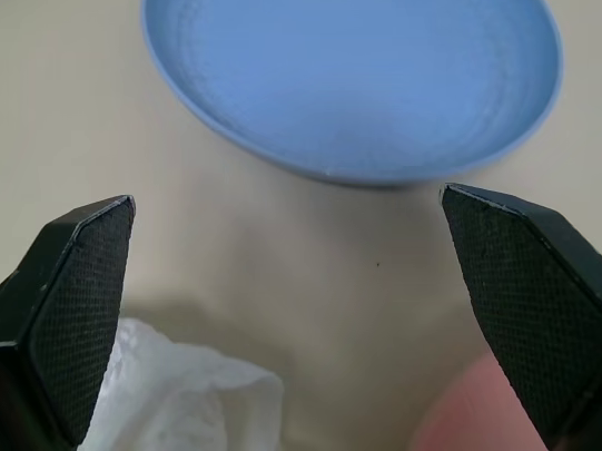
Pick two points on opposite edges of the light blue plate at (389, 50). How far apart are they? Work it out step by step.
Physical span ≈ 19.1 cm
Edges: (150, 50), (560, 50)
Apparent span = 560 - 150 = 410 px
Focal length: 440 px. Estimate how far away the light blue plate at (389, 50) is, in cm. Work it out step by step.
Depth = focal length * physical span / apparent span = 440 * 19.1 / 410 = 20.5 cm
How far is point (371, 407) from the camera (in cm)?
13.7
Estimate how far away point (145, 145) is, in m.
0.188
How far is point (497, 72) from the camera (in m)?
0.212
